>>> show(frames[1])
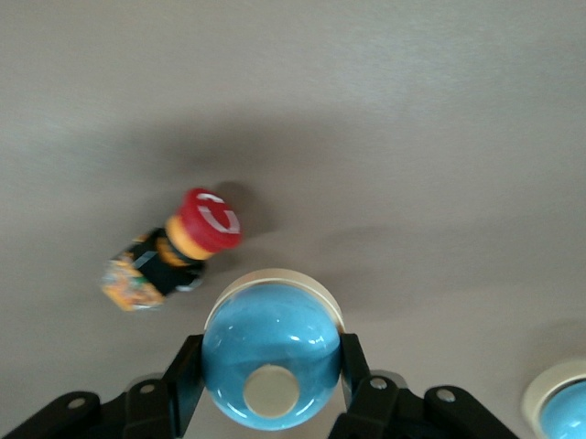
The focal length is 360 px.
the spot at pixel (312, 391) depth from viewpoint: 0.131 m
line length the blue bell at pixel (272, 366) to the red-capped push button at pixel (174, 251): 0.091 m
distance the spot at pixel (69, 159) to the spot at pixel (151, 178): 0.049 m
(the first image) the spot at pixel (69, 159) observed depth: 0.202 m
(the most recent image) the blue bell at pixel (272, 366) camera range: 0.125 m
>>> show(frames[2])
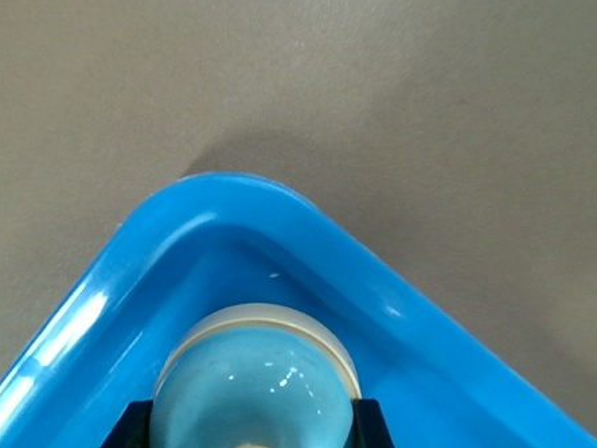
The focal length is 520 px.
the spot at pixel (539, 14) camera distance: 0.169 m
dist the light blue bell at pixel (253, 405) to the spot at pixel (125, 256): 0.052 m
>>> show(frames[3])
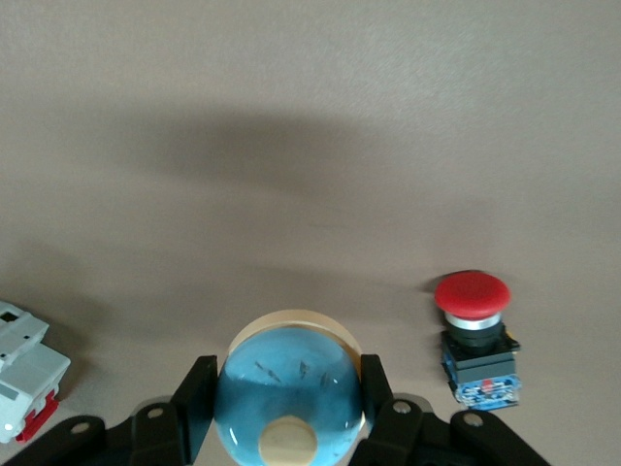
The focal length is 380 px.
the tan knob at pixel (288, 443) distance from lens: 0.123 m
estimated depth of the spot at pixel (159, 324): 0.234 m
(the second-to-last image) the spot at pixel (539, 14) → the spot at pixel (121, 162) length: 0.144 m
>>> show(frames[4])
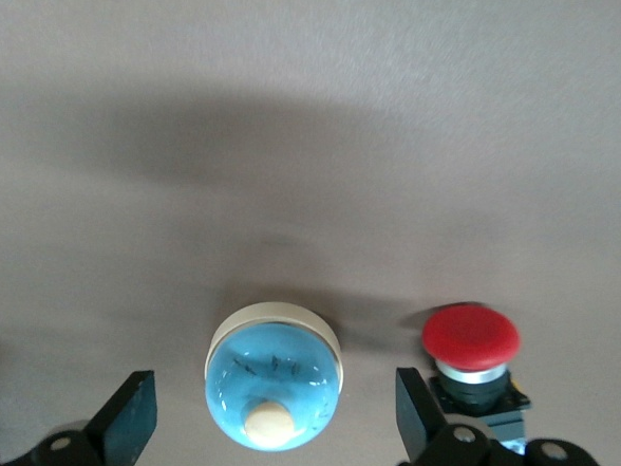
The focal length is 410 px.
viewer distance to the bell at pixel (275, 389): 0.158 m
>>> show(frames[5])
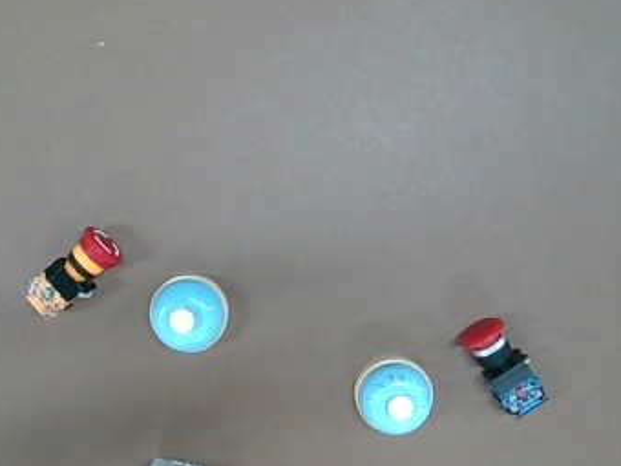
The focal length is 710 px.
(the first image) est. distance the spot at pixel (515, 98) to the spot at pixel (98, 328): 0.287 m
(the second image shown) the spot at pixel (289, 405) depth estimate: 0.133 m
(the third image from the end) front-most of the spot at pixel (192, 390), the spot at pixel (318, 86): the spot at pixel (192, 390)
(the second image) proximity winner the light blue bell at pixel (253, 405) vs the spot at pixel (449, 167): the light blue bell at pixel (253, 405)
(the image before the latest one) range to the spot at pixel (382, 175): 0.167 m
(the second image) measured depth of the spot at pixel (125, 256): 0.140 m
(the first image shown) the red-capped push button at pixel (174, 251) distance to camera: 0.188 m
